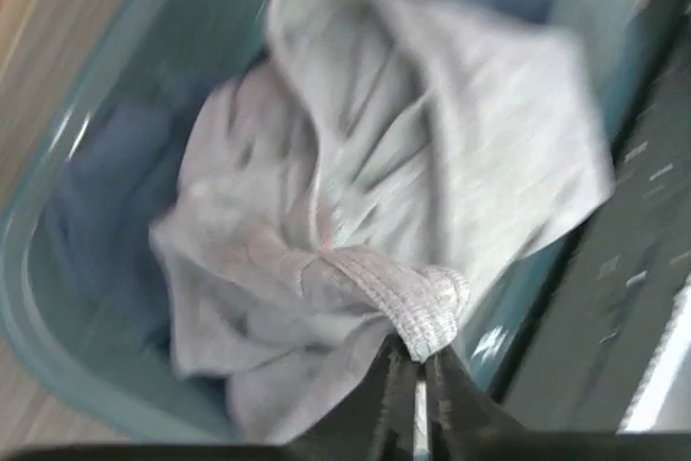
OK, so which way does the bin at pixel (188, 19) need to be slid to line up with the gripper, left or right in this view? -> right
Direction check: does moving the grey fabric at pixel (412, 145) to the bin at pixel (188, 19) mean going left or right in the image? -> left
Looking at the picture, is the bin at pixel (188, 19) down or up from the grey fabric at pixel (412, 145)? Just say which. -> up
